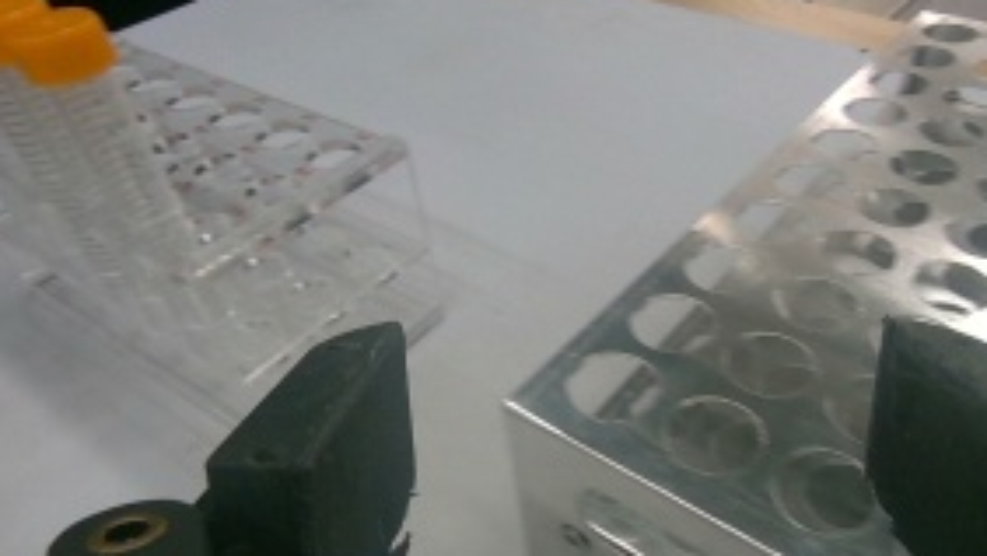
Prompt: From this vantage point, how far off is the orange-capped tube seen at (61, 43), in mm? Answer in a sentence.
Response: The orange-capped tube seen at (61, 43) has a depth from the camera of 174 millimeters.

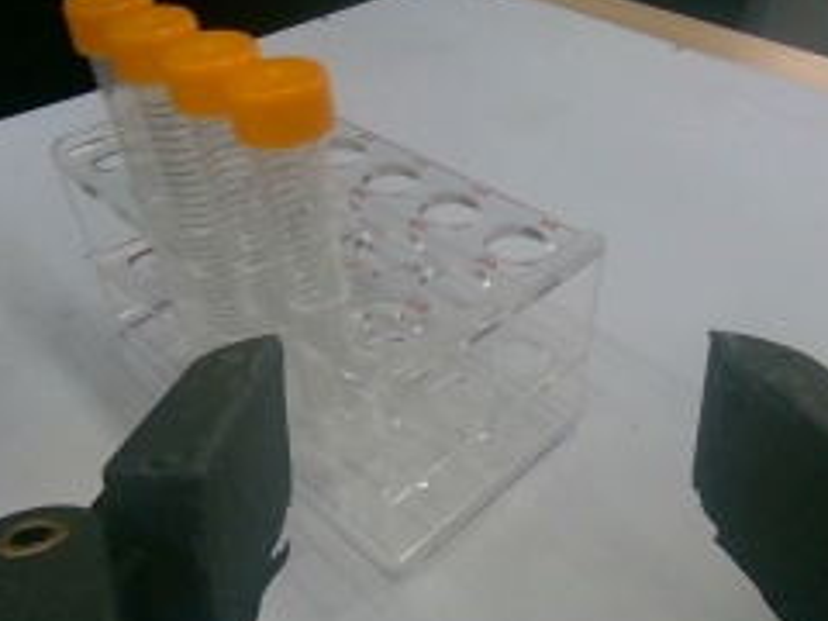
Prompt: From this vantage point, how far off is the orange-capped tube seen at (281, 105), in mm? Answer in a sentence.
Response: The orange-capped tube seen at (281, 105) has a depth from the camera of 141 millimeters.

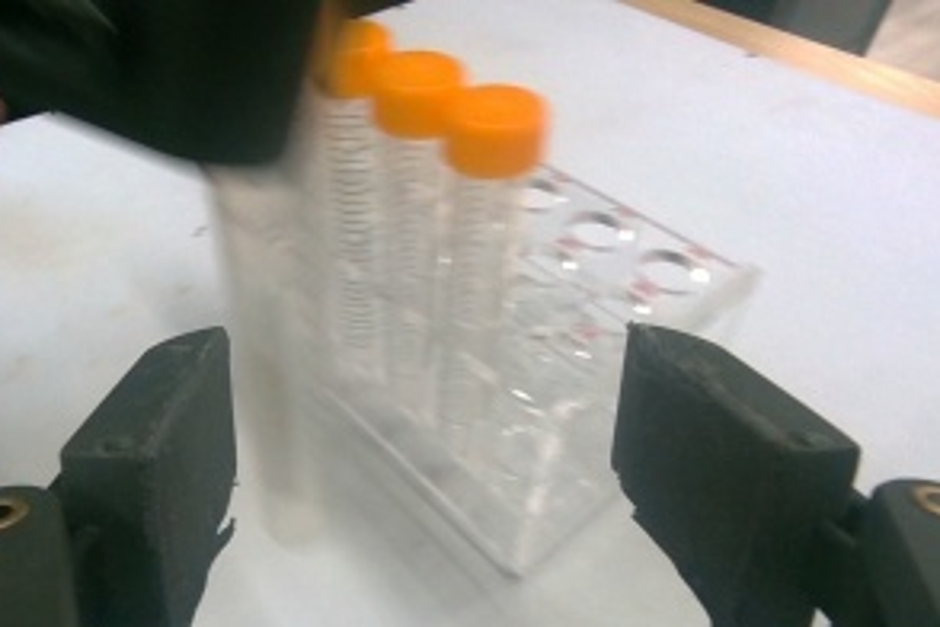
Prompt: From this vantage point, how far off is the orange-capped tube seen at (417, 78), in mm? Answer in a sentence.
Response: The orange-capped tube seen at (417, 78) has a depth from the camera of 145 millimeters.

